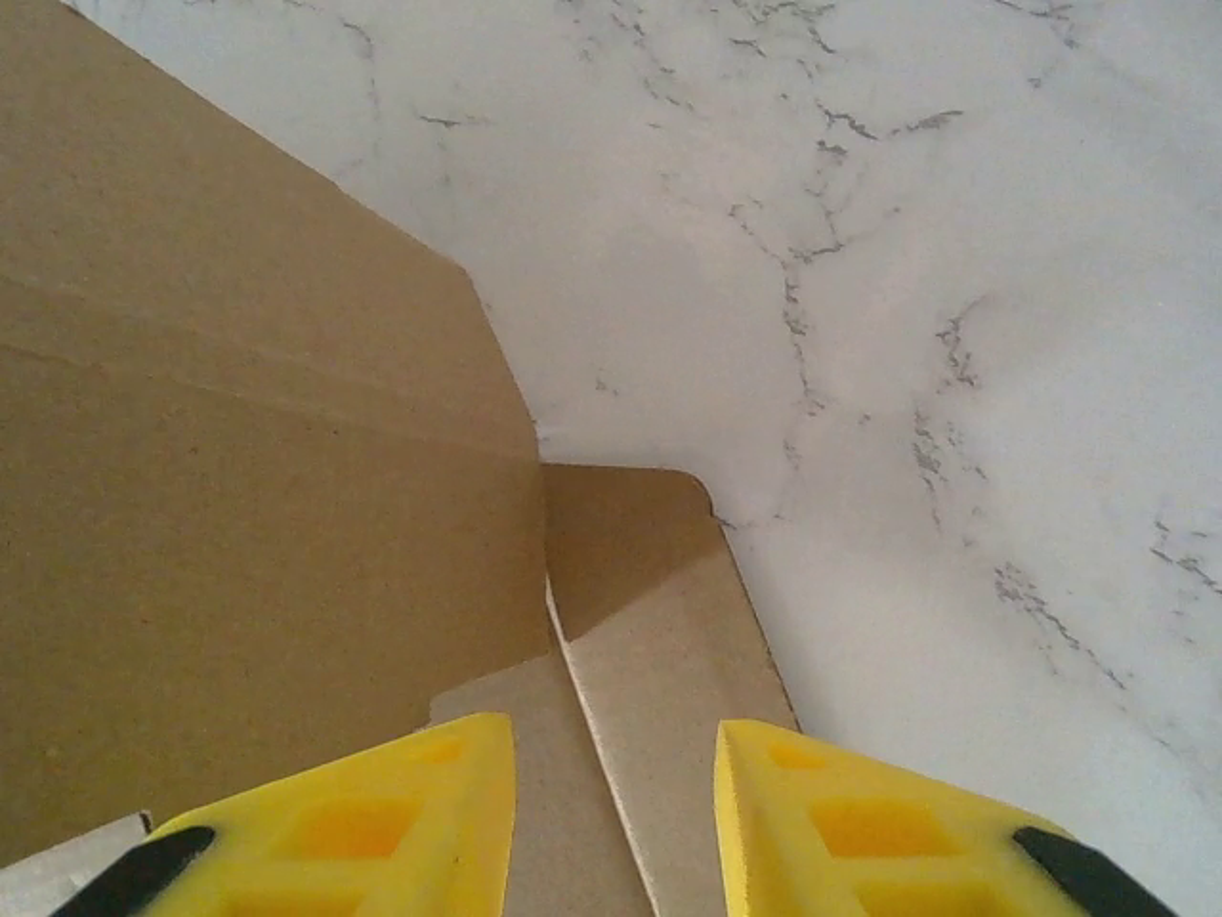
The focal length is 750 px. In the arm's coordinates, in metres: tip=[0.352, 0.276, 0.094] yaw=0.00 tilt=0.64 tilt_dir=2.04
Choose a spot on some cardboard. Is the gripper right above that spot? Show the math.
Cardboard: pixel (287, 526)
Where the gripper would land: (728, 670)
Offset right in the picture: about -0.046 m
Offset up in the picture: about 0.028 m
Picture right, in the arm's axes = (cos(yaw), sin(yaw)) = (cos(0.00), sin(0.00)) = (1.000, 0.000)
Picture up, in the arm's axes = (-sin(yaw), cos(yaw)) = (0.000, 1.000)
Move = offset right * picture right + offset up * picture up = -0.046 * (1.000, 0.000) + 0.028 * (0.000, 1.000) = (-0.046, 0.028) m
Goal = tip + move = (0.352, 0.276) + (-0.046, 0.028) = (0.306, 0.304) m
Distance to move = sqrt((-0.046)^2 + 0.028^2) = 0.054 m
Lined up (within 0.02 m)? 0.054 >= 0.02, so no
